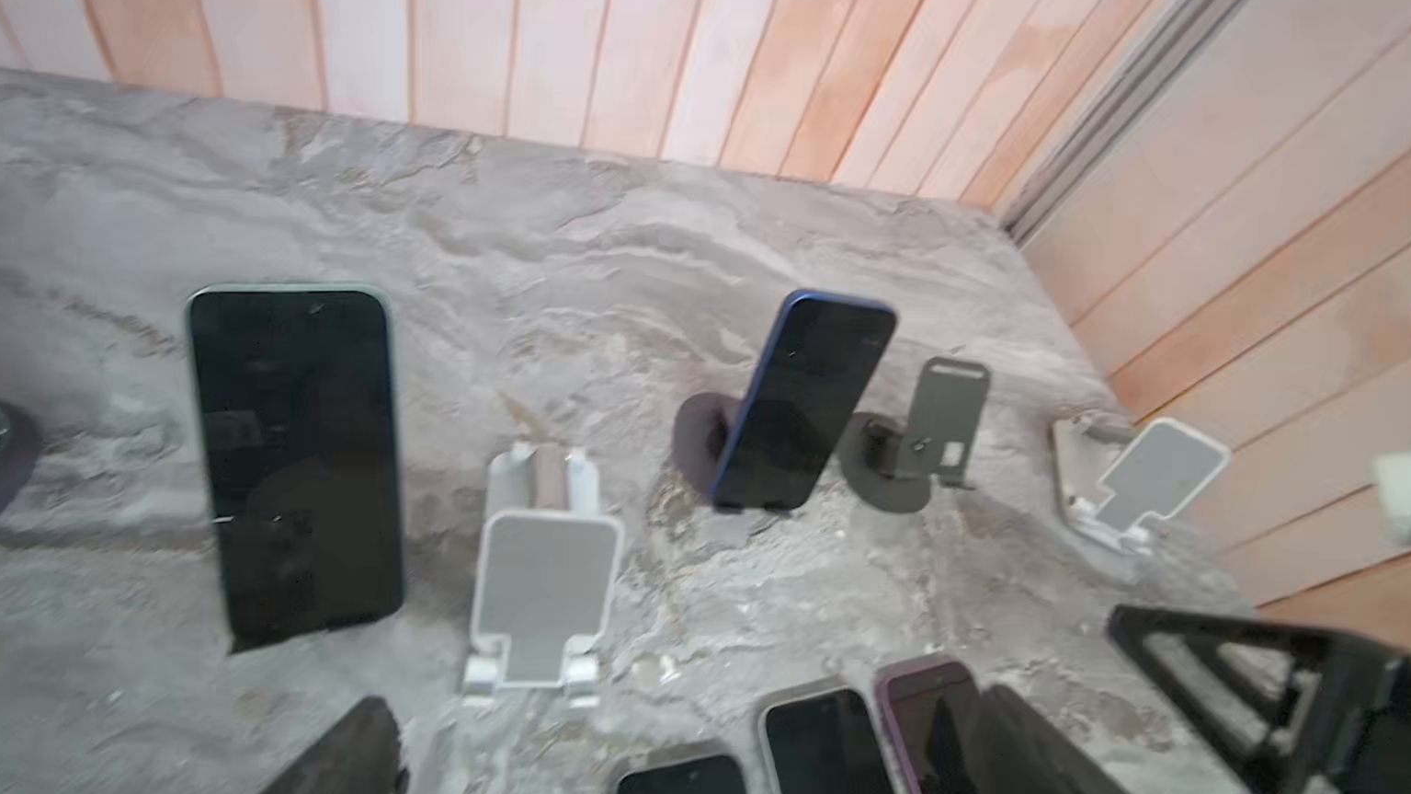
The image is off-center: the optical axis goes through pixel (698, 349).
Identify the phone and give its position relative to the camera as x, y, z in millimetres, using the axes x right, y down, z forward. (-160, 34, 258)
